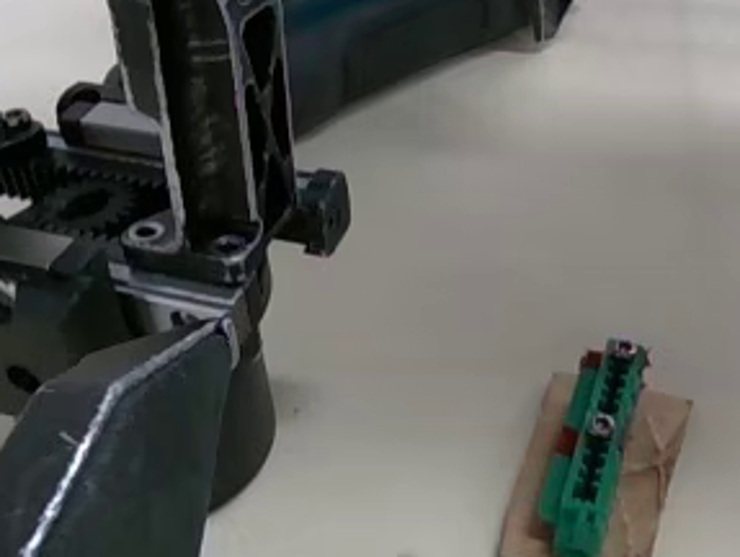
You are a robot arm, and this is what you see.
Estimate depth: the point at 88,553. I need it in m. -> 0.071 m.
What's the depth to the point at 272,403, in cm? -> 21.3 cm.
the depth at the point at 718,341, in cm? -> 22.3 cm.
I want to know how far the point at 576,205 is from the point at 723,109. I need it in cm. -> 6.6 cm.
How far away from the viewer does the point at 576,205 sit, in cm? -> 26.6 cm.
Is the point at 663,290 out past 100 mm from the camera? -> Yes.
